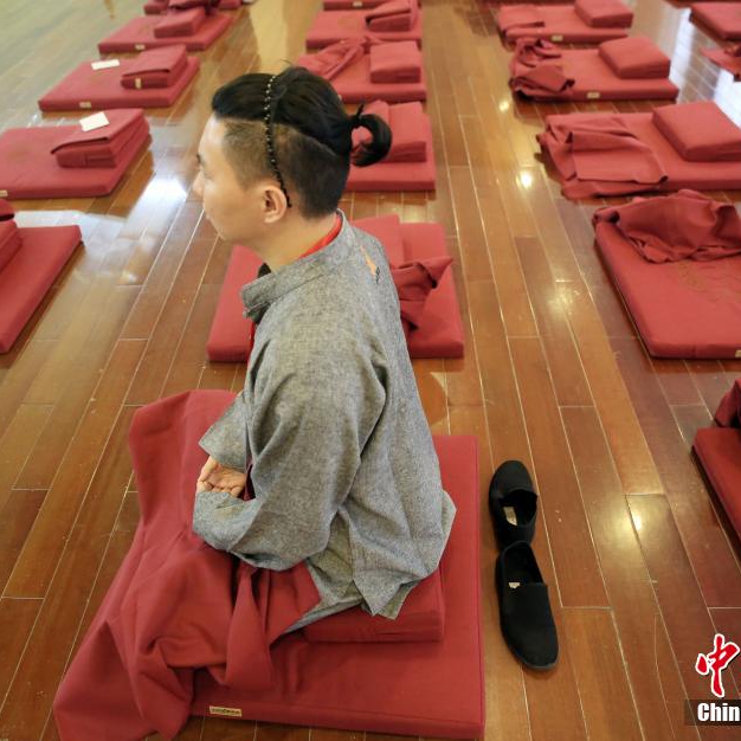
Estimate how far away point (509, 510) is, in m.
2.100
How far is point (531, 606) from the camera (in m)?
1.838
